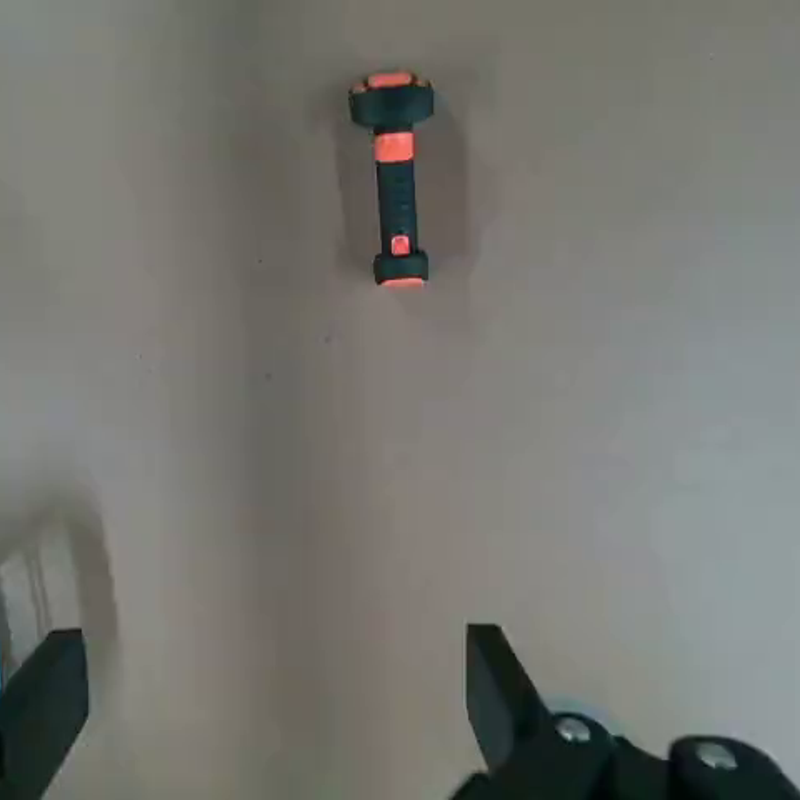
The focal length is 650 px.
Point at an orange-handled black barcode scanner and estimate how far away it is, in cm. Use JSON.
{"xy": [390, 100], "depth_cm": 50.6}
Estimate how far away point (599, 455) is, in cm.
62.4
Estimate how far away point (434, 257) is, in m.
0.61
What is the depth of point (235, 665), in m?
0.71
